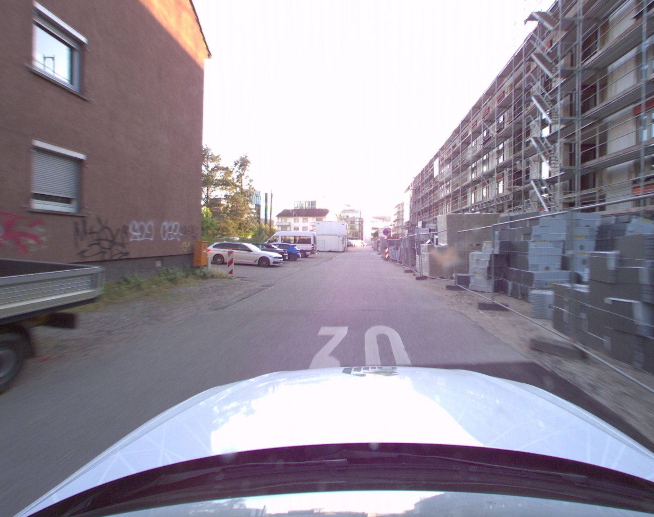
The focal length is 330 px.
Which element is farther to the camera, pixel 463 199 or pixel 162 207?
pixel 463 199

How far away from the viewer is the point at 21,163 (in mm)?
7183

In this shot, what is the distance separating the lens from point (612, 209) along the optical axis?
12.0 metres

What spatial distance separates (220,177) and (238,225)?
37.0ft

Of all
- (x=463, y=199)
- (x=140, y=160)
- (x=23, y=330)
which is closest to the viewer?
(x=23, y=330)

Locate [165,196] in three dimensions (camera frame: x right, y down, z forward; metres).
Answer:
(-5.37, -2.13, 11.94)

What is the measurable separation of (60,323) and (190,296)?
519 centimetres

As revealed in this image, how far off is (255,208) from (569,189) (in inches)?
2424

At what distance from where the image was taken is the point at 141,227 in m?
10.8

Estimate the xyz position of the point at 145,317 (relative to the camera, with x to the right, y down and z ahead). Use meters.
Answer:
(-3.68, 1.18, 7.49)

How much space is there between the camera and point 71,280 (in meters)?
4.62

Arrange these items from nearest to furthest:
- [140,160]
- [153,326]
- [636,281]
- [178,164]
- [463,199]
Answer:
[636,281]
[153,326]
[140,160]
[178,164]
[463,199]

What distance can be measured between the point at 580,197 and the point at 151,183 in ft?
56.9

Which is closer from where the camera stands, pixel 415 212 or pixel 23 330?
pixel 23 330

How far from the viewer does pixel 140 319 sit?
288 inches

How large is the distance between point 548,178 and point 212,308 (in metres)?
15.5

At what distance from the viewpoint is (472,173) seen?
29127 millimetres

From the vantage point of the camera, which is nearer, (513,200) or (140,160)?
(140,160)

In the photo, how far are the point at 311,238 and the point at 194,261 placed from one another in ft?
66.1

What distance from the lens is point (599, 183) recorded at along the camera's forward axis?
477 inches

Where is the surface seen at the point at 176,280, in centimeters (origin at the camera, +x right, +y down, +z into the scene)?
(-496, 70, 1199)

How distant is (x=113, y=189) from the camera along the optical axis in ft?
31.6

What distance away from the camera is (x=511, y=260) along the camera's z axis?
9.77 meters
